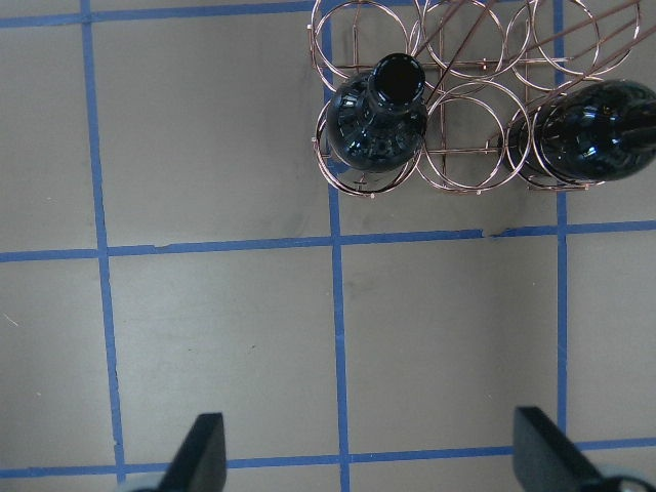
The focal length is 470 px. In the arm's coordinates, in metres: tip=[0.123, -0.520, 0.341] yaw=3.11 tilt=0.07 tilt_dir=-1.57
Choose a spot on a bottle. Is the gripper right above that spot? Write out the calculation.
Bottle: at (385, 97)
Spot straight below the gripper: (343, 292)
Error right in the image ≈ 0.017 m
Error up in the image ≈ 0.131 m
Image right, in the arm's axes = (cos(yaw), sin(yaw)) = (cos(3.11), sin(3.11)) = (-1.000, 0.032)
Image up, in the arm's axes = (-sin(yaw), cos(yaw)) = (-0.032, -1.000)
Move = error right × image right + error up × image up = 0.017 × (-1.000, 0.032) + 0.131 × (-0.032, -1.000) = (-0.021, -0.130) m
New position = tip + move = (0.123, -0.520) + (-0.021, -0.130) = (0.102, -0.650) m
Length of the move = √((-0.021)² + (-0.130)²) = 0.132 m
Lined up (within 0.02 m)? 0.132 ≥ 0.02, so no
